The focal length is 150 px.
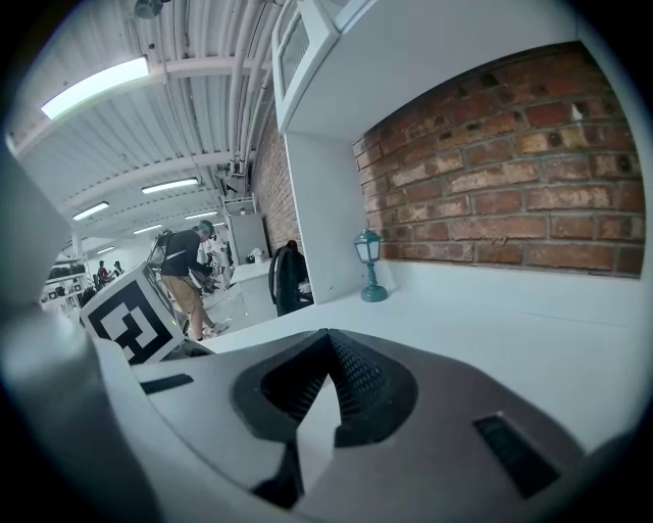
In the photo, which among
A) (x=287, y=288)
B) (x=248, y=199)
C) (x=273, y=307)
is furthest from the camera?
(x=248, y=199)

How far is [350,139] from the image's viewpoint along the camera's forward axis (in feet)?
1.541

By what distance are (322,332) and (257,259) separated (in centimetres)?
219.6

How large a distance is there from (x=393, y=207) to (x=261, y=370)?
0.559 metres

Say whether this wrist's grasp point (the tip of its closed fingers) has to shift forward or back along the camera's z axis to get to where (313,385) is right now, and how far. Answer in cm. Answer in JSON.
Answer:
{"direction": "back", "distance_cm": 2.2}

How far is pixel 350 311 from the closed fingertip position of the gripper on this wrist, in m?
0.301

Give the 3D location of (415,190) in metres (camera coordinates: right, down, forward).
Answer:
(0.270, -0.200, 0.415)

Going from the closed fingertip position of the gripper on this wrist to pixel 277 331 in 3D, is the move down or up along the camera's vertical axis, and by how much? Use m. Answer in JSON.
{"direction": "down", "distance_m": 0.131}

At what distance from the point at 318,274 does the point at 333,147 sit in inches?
16.13

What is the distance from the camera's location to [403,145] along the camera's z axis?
1.304 feet

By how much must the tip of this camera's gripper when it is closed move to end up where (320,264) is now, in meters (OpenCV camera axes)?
(-0.011, -0.031, 0.341)

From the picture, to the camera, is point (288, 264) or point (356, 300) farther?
point (288, 264)

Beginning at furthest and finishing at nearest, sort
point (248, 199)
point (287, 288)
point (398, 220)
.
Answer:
point (248, 199) → point (287, 288) → point (398, 220)

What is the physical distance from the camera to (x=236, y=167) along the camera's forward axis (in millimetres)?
2692

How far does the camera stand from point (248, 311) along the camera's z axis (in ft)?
4.016

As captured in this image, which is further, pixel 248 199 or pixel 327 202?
pixel 248 199

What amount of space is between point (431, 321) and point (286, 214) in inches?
60.47

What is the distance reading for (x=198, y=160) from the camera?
2299mm

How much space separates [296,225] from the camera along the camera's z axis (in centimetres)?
137.0

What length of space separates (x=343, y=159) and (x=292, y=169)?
0.618 feet

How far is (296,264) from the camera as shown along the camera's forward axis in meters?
0.874

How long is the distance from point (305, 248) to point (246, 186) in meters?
3.879

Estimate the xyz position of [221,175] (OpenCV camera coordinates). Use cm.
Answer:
(-260.5, -201.4, 316.5)

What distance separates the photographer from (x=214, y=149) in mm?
2318

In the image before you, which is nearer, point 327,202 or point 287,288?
point 327,202

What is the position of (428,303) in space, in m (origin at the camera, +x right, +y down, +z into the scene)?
(0.251, 0.118, 0.337)

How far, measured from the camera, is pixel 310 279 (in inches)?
17.17
